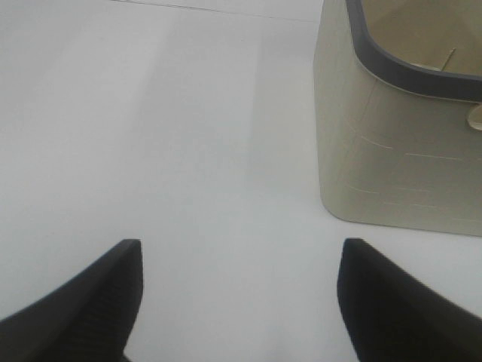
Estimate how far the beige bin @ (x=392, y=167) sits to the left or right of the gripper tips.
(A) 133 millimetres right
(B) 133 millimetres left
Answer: A
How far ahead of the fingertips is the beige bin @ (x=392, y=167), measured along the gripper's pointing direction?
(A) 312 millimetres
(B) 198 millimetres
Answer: B
